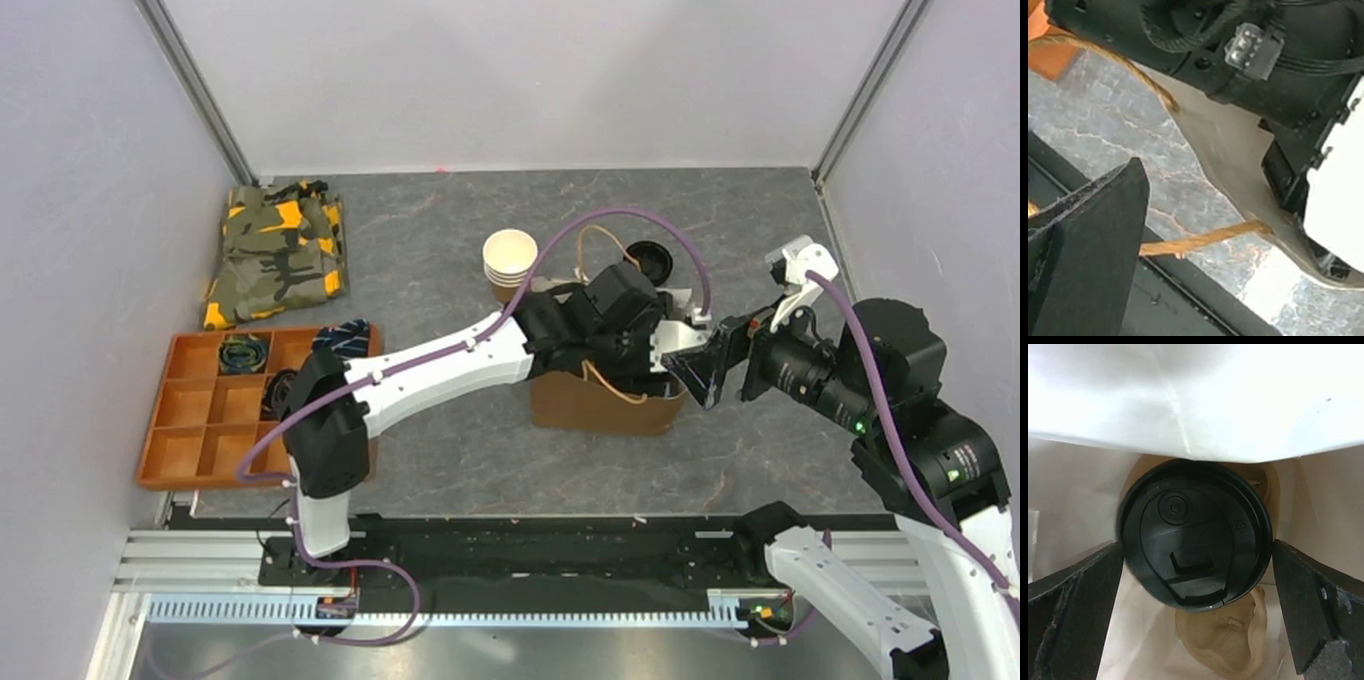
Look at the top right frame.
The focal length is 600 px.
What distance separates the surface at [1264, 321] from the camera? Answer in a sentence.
The distance from the camera to the surface at [1264, 321] is 19.8 in.
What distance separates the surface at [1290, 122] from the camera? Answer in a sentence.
The distance from the camera to the surface at [1290, 122] is 9.4 in.
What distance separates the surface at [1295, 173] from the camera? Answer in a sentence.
The distance from the camera to the surface at [1295, 173] is 9.7 in.
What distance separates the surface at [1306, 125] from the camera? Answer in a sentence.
The distance from the camera to the surface at [1306, 125] is 9.3 in.
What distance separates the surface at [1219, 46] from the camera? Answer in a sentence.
The distance from the camera to the surface at [1219, 46] is 8.3 in.
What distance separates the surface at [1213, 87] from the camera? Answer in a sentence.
The distance from the camera to the surface at [1213, 87] is 8.9 in.
